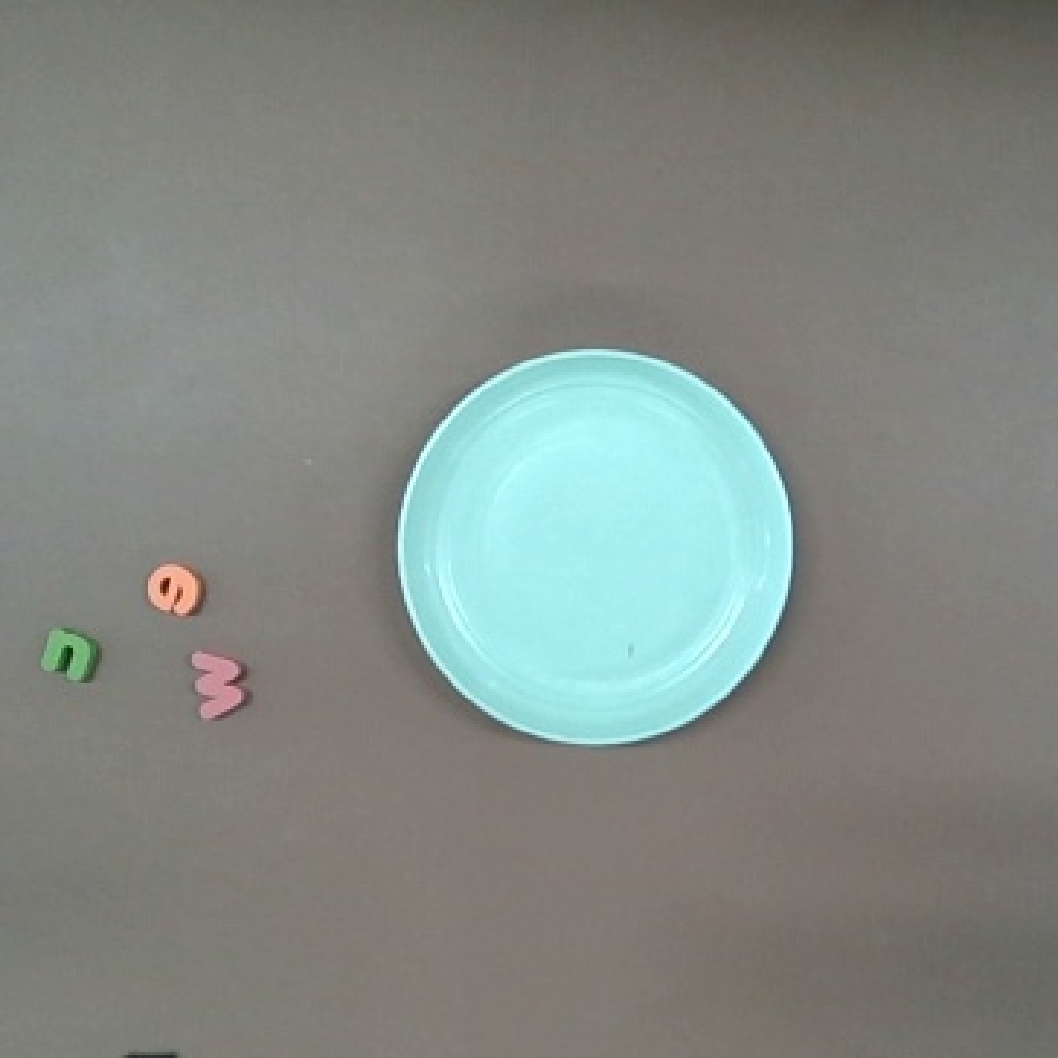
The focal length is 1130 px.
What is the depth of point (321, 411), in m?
0.581
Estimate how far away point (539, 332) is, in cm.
57.7
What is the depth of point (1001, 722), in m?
0.605
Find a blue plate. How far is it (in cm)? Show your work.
Pixel: (594, 542)
Opposite edges: (399, 546), (792, 546)
Apparent span = 792 - 399 = 393 px
Actual span ~ 19.8 cm
Depth = focal length * actual span / apparent span = 1130 * 19.8 / 393 = 56.9 cm
